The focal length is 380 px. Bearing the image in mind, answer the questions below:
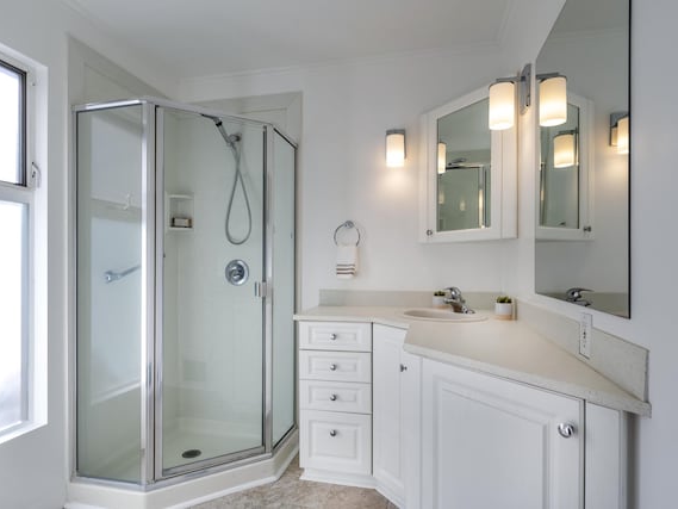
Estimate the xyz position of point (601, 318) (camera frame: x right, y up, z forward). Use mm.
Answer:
(735, -180, 1055)

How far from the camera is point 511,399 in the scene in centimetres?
100

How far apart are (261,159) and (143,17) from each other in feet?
3.13

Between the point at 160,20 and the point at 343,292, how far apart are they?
1.90 m

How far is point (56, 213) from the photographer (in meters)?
1.82

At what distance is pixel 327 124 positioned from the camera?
2554mm

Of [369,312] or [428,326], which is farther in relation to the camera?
[369,312]

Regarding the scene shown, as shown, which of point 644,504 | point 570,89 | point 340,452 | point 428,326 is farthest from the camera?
point 340,452

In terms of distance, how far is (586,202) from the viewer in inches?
42.3

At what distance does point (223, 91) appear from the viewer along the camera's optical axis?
2730 millimetres

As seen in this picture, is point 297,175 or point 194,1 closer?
point 194,1

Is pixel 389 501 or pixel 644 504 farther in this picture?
pixel 389 501

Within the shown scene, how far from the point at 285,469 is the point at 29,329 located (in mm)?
1520

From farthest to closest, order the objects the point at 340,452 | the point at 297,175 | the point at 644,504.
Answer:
the point at 297,175
the point at 340,452
the point at 644,504

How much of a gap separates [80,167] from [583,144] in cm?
223

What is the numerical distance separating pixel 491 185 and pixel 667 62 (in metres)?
1.20

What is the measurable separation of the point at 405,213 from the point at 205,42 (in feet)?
5.33

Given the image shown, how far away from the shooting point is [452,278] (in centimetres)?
237

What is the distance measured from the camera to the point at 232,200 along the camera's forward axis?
2202 mm

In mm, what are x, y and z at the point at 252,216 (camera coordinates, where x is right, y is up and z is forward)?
(-513, 224, 2206)

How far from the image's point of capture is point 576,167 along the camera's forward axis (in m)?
1.15

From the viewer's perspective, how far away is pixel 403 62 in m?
2.44

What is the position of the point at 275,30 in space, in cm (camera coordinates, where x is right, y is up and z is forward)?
(-37, 130, 217)
